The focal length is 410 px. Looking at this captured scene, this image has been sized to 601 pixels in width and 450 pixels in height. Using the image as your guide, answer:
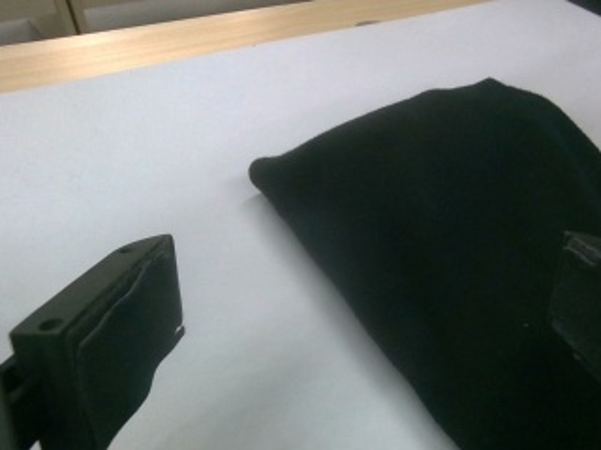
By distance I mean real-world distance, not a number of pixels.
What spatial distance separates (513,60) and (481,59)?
0.101 ft

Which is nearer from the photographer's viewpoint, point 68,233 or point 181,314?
point 181,314

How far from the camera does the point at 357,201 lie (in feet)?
0.604

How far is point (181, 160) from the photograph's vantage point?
21.6cm

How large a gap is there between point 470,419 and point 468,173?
0.114m

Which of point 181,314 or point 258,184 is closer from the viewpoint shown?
point 181,314

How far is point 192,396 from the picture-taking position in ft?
0.456

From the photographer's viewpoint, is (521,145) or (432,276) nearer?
(432,276)

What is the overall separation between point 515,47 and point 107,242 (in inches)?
14.50

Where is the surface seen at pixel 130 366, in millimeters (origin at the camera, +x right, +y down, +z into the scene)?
(-31, 26, 75)

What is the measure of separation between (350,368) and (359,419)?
0.058 feet

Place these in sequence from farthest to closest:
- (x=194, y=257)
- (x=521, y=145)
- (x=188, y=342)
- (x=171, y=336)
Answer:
(x=521, y=145), (x=194, y=257), (x=188, y=342), (x=171, y=336)

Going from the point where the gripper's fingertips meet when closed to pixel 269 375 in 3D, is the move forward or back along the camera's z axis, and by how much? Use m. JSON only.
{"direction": "forward", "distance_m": 0.034}

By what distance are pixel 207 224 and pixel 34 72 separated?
206 millimetres

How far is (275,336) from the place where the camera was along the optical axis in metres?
0.156

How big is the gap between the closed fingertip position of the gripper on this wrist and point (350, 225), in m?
0.068

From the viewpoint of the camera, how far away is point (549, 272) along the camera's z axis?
0.171m

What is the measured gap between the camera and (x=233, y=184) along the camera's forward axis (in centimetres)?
20.8

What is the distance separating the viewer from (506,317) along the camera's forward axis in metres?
0.157

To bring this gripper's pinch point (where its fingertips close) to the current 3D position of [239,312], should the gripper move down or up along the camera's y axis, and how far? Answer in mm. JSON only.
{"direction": "down", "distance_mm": 28}

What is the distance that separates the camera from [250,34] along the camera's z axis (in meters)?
0.362

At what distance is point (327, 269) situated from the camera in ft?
0.574

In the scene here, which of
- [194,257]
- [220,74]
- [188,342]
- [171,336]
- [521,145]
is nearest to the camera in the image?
[171,336]

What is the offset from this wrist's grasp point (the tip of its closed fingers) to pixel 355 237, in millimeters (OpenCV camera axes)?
(8, -1, 65)

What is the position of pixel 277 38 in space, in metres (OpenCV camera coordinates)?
(-0.020, -0.167, 0.363)

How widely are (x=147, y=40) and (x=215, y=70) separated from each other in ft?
0.334

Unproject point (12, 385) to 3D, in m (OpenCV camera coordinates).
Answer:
(-0.041, 0.023, 0.060)
